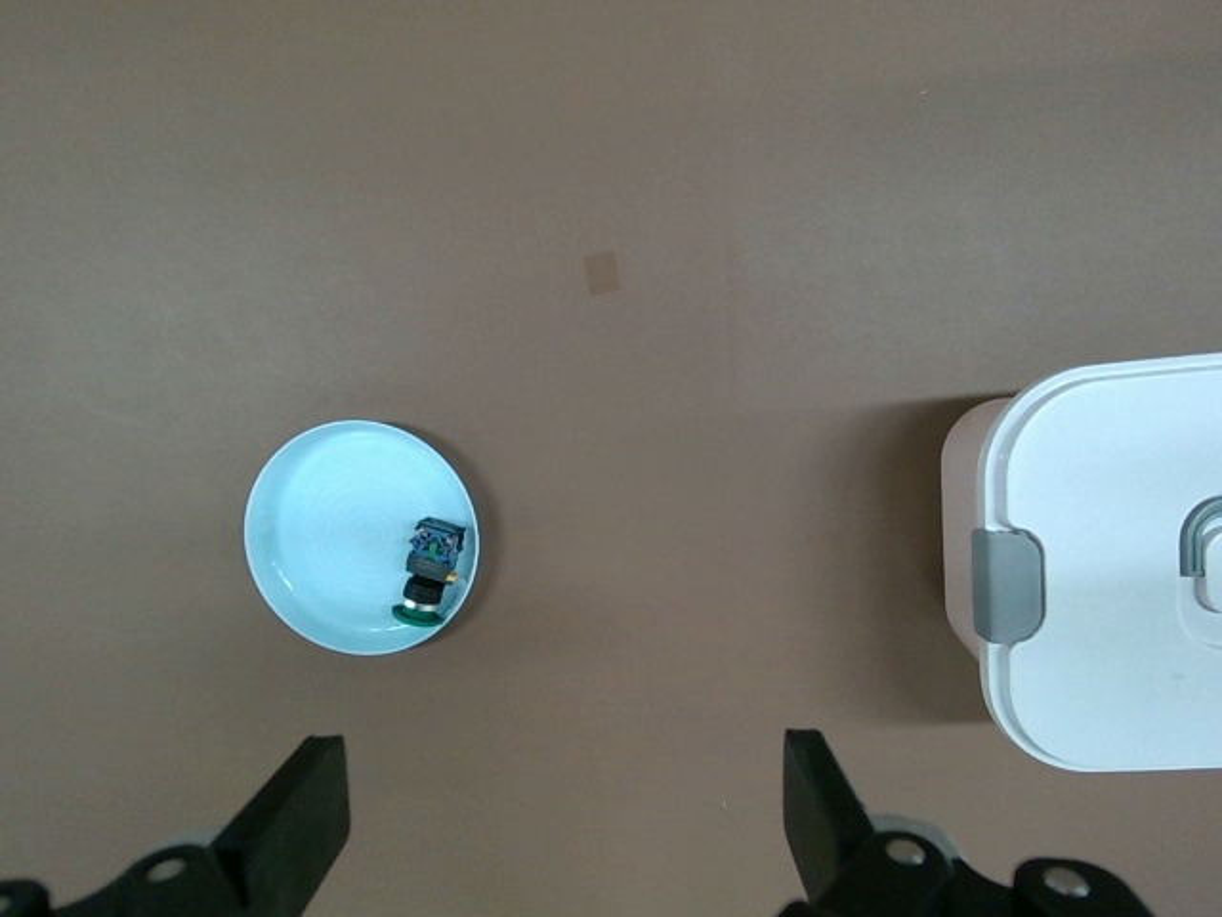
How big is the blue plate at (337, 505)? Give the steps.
Physical size ≈ 18.4 cm
Opposite edges: (361, 421), (361, 654)
Apparent size = 654 - 421 = 233 px
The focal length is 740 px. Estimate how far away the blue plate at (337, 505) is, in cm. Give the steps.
Depth = focal length × physical size / apparent size = 740 × 18.4 / 233 = 58.4 cm
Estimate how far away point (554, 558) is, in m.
0.587
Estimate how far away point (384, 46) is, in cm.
54.8
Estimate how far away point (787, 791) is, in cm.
14.5
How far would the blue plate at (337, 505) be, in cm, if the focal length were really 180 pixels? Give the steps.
Depth = focal length × physical size / apparent size = 180 × 18.4 / 233 = 14.2 cm
